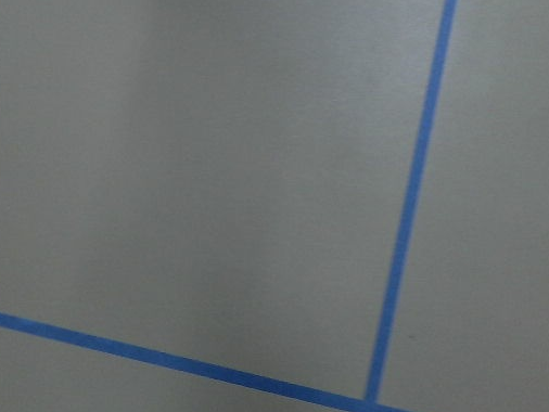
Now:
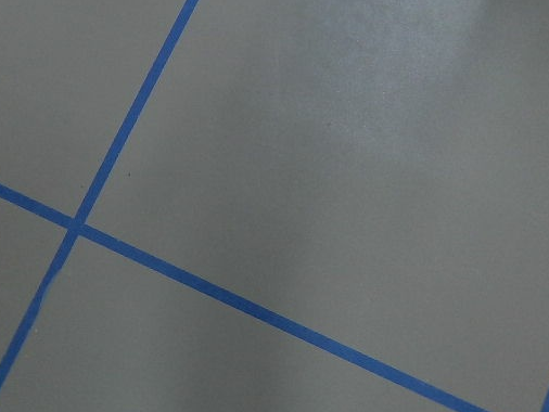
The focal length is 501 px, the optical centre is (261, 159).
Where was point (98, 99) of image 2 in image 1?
[351, 256]
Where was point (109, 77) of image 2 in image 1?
[356, 229]
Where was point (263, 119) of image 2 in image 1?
[538, 242]
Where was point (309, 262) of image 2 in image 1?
out of view
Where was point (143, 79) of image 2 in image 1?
[394, 223]
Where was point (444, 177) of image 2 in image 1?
out of view
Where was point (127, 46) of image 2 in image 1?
[366, 189]
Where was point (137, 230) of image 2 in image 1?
[438, 398]
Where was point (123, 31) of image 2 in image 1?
[356, 174]
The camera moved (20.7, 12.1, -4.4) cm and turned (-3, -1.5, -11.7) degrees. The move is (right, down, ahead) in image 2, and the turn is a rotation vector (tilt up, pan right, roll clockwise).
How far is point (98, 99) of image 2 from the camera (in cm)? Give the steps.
Same point in image 1: (351, 256)
Lens distortion: small
Corrected for the turn = (351, 256) rotated by (3, 1.5, 11.7) degrees = (345, 247)
Parallax in x = 345 - 98 = 247 px
Pixels from centre = 345 - 261 = 84 px
Depth = (focal length × move right - pixels from centre × move ahead) / parallax = (501 × 20.7 - 84 × (-4.4)) / 247 = (10370.7 - (-369.6)) / 247 = 10740.3 / 247 = 43.5 cm
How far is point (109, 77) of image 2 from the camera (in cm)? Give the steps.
Same point in image 1: (356, 229)
Lens distortion: small
Corrected for the turn = (356, 229) rotated by (3, 1.5, 11.7) degrees = (355, 222)
Parallax in x = 355 - 109 = 246 px
Pixels from centre = 355 - 261 = 94 px
Depth = (focal length × move right - pixels from centre × move ahead) / parallax = (501 × 20.7 - 94 × (-4.4)) / 246 = (10370.7 - (-413.6)) / 246 = 10784.3 / 246 = 43.8 cm
